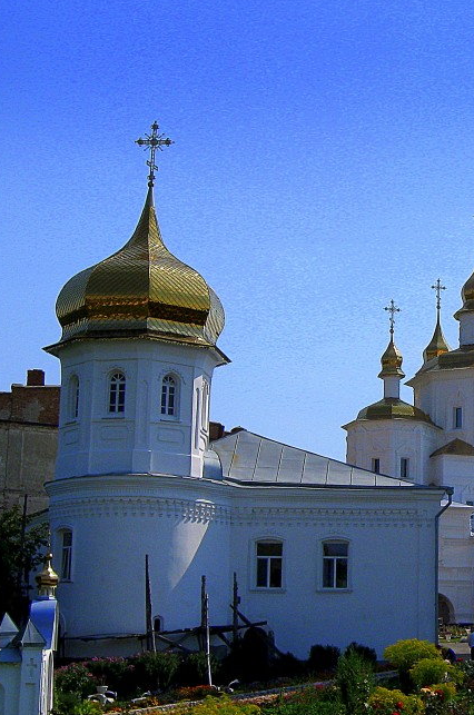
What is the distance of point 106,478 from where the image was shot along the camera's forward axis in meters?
23.2

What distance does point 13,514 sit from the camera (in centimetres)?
2684

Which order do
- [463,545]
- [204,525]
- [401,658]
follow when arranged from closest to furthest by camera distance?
[401,658], [204,525], [463,545]

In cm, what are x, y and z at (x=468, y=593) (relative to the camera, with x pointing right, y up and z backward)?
(856, -870, -4591)

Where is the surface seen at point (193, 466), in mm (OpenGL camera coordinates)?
(-849, -2106, -24064)

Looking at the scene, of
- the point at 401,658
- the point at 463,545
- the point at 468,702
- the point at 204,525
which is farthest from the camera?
the point at 463,545

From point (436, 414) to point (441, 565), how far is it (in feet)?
25.1

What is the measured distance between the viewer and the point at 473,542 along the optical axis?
152 feet

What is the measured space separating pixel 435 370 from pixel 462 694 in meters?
33.9

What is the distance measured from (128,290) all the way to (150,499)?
403 cm

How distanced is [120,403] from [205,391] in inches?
78.2

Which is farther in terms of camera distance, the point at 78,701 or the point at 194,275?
the point at 194,275

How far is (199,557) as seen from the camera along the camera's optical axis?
78.6 feet

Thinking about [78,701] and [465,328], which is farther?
[465,328]

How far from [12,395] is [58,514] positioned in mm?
13952

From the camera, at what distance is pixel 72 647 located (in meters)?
23.0

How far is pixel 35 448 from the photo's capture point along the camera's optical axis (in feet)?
119

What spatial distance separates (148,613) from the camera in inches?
886

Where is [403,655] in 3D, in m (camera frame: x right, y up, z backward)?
(2.73, -4.90, -20.48)

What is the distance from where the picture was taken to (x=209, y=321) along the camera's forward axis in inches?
978

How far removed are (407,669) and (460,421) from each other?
101 feet

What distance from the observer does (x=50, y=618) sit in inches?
644
